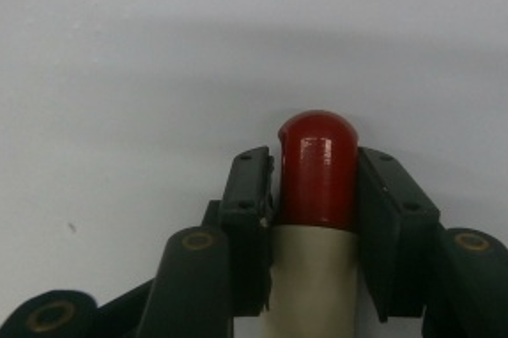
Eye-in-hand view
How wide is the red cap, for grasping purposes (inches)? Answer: 0.6
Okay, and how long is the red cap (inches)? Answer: 1.0
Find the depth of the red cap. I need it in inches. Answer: 3.3
